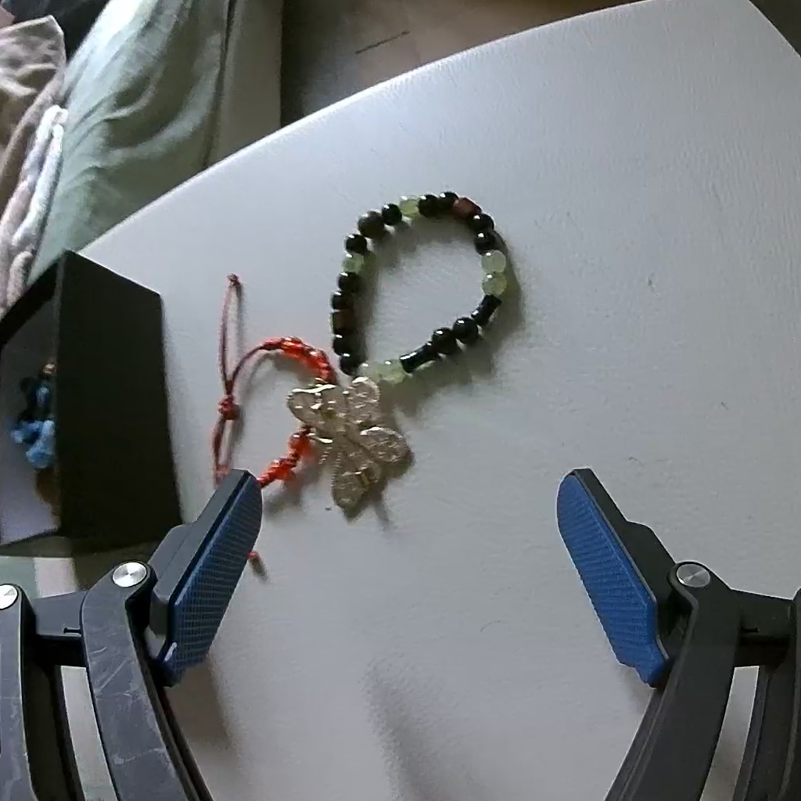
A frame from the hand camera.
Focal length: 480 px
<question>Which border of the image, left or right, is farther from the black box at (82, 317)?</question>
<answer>right</answer>
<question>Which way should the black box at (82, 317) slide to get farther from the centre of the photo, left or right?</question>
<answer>left</answer>
